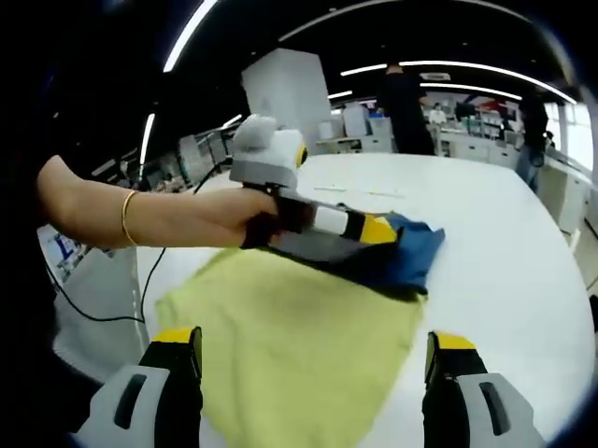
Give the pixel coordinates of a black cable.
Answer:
[113, 319]

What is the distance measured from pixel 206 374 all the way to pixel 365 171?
72.0 cm

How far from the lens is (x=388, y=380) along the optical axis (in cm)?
13.1

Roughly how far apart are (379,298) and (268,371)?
0.15 m

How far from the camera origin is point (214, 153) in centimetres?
461.7

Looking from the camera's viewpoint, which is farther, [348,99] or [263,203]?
[348,99]

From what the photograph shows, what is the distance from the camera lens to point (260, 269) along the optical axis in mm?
310

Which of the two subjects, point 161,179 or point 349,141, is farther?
point 161,179

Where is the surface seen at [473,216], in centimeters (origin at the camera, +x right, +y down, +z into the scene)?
(32.9, -4.6, 29.2)

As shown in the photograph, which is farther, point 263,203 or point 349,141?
point 349,141

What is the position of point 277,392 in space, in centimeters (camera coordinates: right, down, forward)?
(-2.9, 14.3, 14.2)

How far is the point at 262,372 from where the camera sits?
0.16 m

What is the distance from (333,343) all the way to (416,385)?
0.310 feet

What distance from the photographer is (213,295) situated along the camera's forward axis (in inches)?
10.90

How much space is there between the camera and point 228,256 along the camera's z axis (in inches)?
14.20

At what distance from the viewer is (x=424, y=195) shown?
412 mm

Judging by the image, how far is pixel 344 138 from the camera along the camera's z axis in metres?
2.38

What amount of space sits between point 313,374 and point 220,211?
6.77 inches
